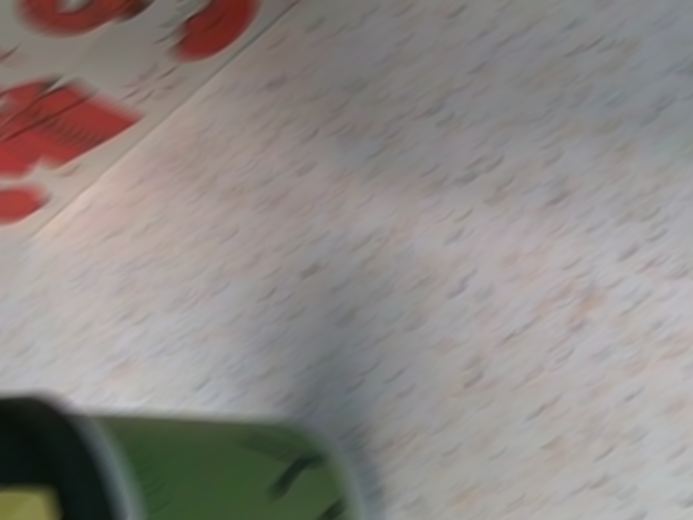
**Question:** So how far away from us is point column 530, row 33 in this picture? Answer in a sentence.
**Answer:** The range from the camera to point column 530, row 33 is 25.1 cm.

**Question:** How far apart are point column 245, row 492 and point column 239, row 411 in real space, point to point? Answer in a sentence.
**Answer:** A straight line from point column 245, row 492 to point column 239, row 411 would be 9.0 cm long.

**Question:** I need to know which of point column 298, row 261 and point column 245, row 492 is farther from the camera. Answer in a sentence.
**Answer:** In terms of distance to the camera, between point column 298, row 261 and point column 245, row 492 the larger belongs to point column 298, row 261.

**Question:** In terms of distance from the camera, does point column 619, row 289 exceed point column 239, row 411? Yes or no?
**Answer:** No.

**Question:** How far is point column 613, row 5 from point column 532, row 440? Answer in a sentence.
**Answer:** A string stretched from point column 613, row 5 to point column 532, row 440 would measure 12.4 cm.

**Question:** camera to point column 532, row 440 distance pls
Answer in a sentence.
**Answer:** The distance from the camera to point column 532, row 440 is 24.0 cm.

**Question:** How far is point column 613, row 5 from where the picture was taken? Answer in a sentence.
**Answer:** Point column 613, row 5 has a depth from the camera of 23.3 cm.

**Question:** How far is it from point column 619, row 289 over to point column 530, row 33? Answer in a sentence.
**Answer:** As the crow flies, point column 619, row 289 to point column 530, row 33 is 8.1 cm.

